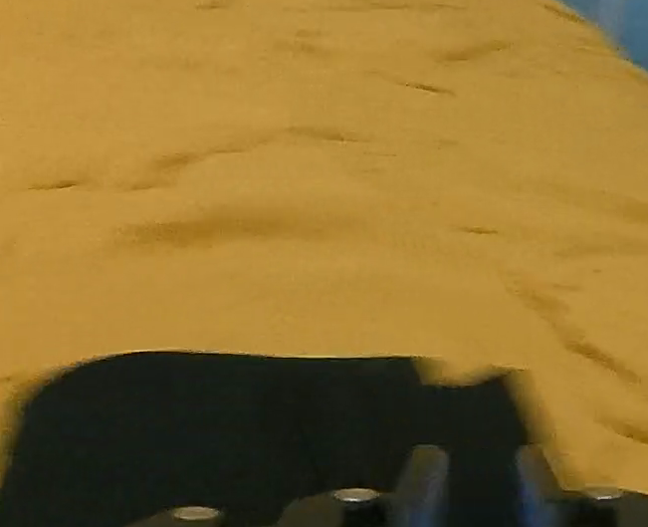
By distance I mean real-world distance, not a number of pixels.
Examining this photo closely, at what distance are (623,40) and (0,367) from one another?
219.8 centimetres

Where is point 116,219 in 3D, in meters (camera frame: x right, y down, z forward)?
(-0.130, -0.027, 0.450)

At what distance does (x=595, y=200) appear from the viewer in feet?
1.59

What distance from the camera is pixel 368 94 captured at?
24.85 inches

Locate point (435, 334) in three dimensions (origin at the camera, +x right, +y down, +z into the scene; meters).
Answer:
(0.056, 0.035, 0.367)

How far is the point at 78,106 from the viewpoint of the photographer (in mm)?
608

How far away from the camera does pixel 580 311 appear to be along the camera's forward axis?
0.38 meters

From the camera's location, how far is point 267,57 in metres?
0.70

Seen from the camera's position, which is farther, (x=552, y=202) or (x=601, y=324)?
(x=552, y=202)

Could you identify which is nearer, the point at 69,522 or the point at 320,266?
the point at 69,522

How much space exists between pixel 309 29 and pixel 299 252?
1.401ft

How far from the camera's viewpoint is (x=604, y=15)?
83.36 inches

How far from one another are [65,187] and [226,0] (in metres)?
0.46

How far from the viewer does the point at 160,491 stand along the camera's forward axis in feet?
0.82

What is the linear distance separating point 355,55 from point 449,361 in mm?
443

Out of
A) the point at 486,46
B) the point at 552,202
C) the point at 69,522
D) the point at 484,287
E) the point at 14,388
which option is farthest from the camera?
the point at 486,46

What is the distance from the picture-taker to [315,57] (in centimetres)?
70.5

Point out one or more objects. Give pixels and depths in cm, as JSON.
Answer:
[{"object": "black pants", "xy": [236, 448], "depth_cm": 26.5}]
